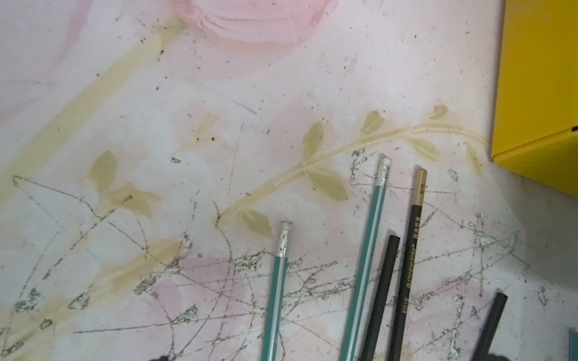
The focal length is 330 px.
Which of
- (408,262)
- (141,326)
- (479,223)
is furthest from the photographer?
(479,223)

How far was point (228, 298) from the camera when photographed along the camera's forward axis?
180 millimetres

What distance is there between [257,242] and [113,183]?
0.079m

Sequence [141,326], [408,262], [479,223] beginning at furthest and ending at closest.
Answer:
[479,223] > [408,262] > [141,326]

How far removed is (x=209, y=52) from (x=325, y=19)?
0.082m

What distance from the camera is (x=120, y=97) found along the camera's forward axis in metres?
0.190

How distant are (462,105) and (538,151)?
64 millimetres

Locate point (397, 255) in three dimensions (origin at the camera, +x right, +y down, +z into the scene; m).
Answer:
(0.071, 0.046, 0.206)

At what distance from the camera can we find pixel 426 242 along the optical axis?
21.2 centimetres

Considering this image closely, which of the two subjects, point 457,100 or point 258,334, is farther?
point 457,100

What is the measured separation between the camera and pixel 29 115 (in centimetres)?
17.9

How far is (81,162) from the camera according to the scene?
0.180 metres

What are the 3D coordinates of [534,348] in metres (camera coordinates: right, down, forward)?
(0.178, 0.114, 0.214)

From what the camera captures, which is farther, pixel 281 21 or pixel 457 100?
pixel 457 100

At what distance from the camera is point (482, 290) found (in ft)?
0.703

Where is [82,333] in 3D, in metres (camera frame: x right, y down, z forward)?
(-0.096, 0.068, 0.165)

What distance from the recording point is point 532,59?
0.215 m

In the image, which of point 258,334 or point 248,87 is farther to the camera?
point 248,87

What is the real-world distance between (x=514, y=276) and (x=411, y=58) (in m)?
0.171

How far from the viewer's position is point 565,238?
0.240 m

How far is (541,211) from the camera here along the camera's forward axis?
0.785 ft

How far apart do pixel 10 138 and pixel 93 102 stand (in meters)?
0.039

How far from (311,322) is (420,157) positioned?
128 millimetres
